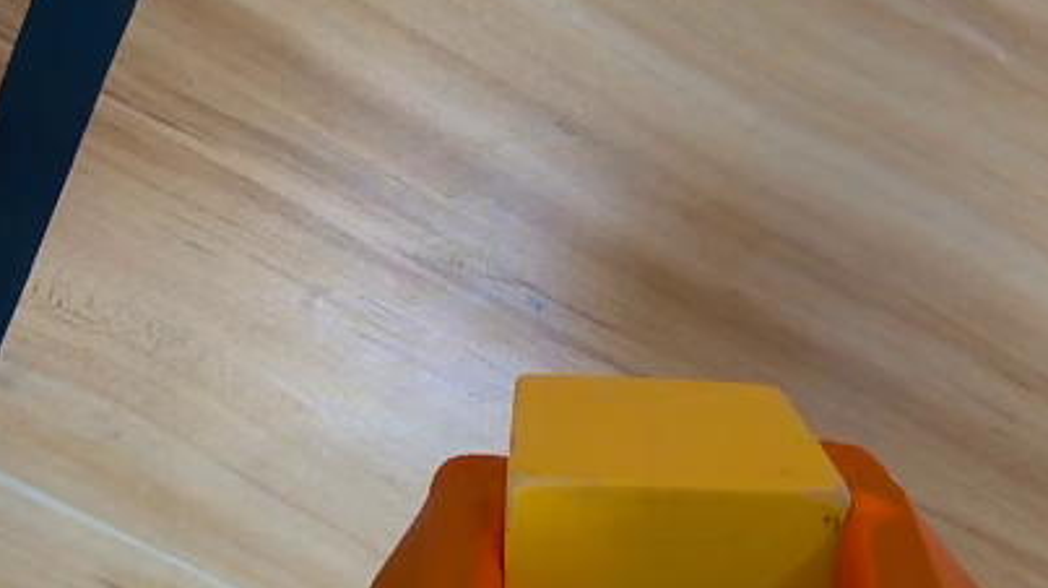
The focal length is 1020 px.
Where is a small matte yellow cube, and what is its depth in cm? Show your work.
Pixel: (674, 513)
Opposite edges: (506, 549), (834, 568)
Size in pixels = sqrt((834 - 506)^2 + (568 - 549)^2) = 329 px
Real size ≈ 4.0 cm
Distance = focal length * real size / size in pixels = 1020 * 4.0 / 329 = 12.4 cm
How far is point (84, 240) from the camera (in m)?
0.230
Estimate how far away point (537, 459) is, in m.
0.123
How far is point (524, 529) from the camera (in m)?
0.121
